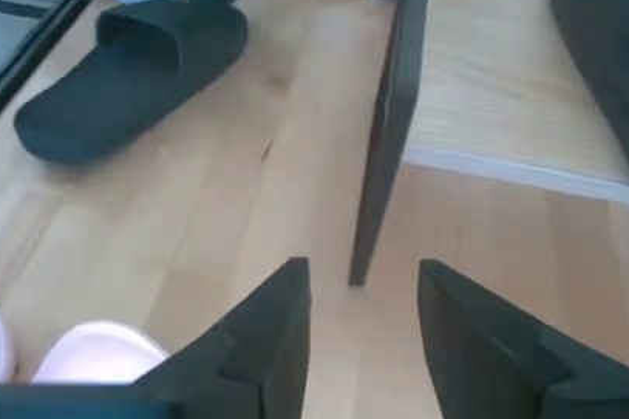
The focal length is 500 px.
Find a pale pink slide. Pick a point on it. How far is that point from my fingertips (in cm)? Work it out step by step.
Where the fingertips would meet: pixel (371, 291), depth ≈ 10.9 cm
Pale pink slide: pixel (104, 353), depth ≈ 28.5 cm
Ahead = object depth − fingertip depth = 28.5 − 10.9 = 17.6 cm
Right of the fingertips ≈ -13.5 cm
Down from the fingertips ≈ 6.5 cm
Straight-line distance = √(ahead² + right² + down²) = √(17.6² + (-13.5)² + 6.5²) = 23.1 cm
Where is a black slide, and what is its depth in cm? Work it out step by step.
Position in the image: (170, 44)
Edge pixels: (25, 146), (217, 2)
Size in pixels = √((217 − 25)² + (146 − 2)²) = 240 px
True size ≈ 21.4 cm
Distance = focal length × true size ÷ size in pixels = 500 × 21.4 ÷ 240 = 44.6 cm
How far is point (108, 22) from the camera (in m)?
0.45
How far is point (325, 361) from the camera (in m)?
0.33
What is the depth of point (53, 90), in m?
0.42
